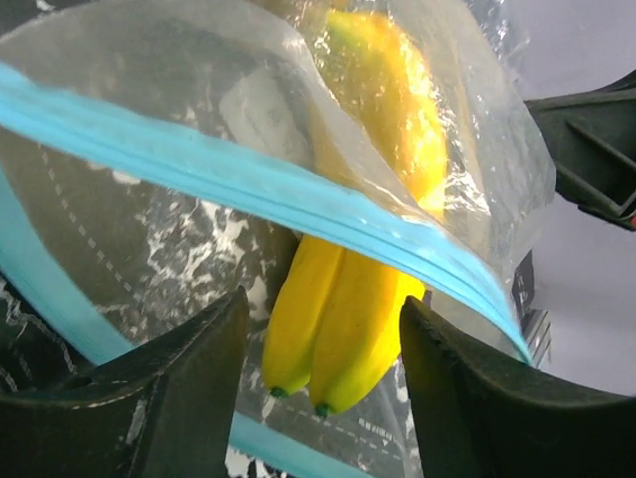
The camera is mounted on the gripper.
Estimate the distance between the camera and the point at (507,129).
The point at (507,129) sits about 8.4 in away.

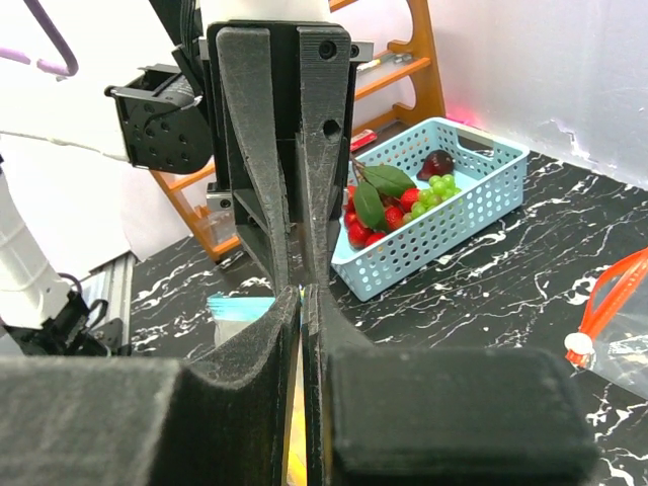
Estimate the distance between the camera and the point at (167,296).
The point at (167,296) sits about 26.7 in away.

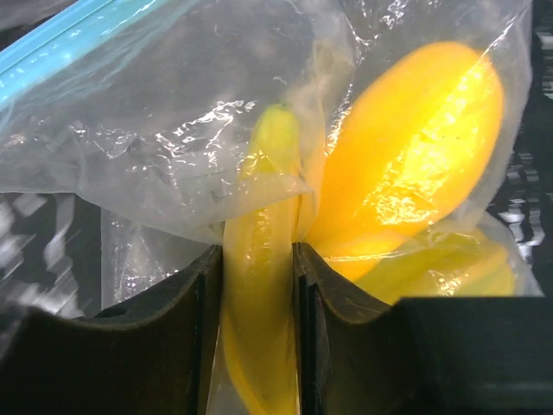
Estimate the distance between the camera and the point at (21,251).
The point at (21,251) sits about 7.2 in away.

